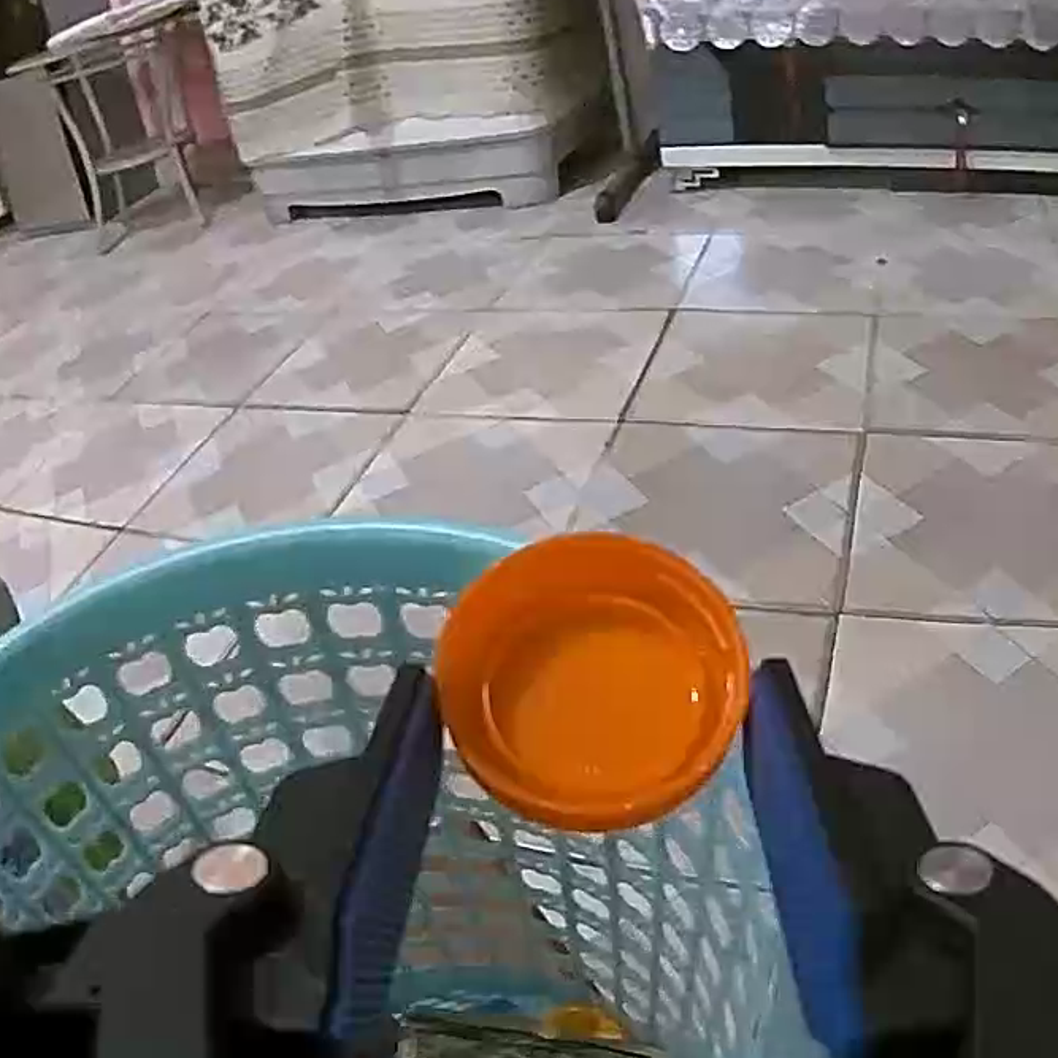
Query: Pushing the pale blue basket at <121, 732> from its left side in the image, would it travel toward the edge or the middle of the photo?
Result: the middle
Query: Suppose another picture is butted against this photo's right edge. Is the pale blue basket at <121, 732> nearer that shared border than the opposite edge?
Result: no
